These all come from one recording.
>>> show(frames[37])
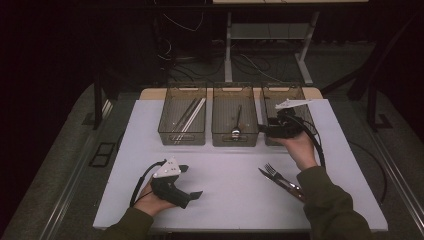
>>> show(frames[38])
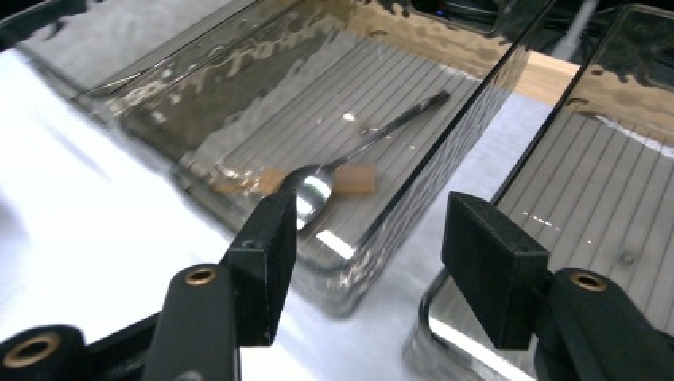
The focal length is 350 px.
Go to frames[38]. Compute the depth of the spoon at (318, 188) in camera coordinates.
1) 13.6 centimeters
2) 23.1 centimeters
2
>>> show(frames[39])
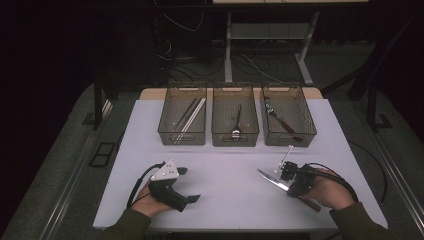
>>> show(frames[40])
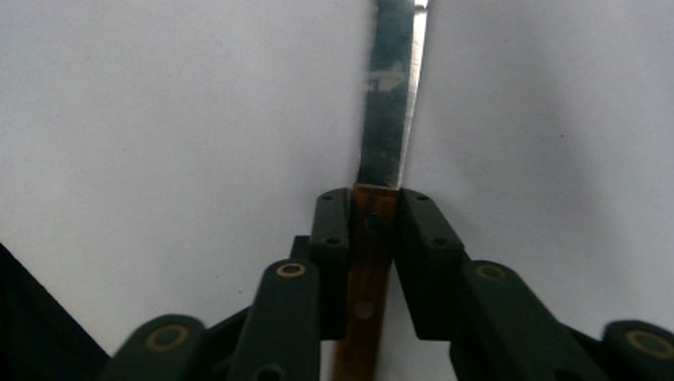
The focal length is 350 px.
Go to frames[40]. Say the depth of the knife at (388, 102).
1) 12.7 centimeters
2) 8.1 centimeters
2
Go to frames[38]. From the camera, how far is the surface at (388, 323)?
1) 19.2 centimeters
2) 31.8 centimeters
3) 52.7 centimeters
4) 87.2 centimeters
1
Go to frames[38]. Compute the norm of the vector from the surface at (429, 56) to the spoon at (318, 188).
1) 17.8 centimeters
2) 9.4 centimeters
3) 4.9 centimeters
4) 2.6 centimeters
1
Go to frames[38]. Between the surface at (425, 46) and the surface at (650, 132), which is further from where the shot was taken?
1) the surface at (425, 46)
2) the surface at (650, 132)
1
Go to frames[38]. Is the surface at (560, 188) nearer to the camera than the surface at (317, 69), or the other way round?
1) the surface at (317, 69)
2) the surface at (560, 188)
2
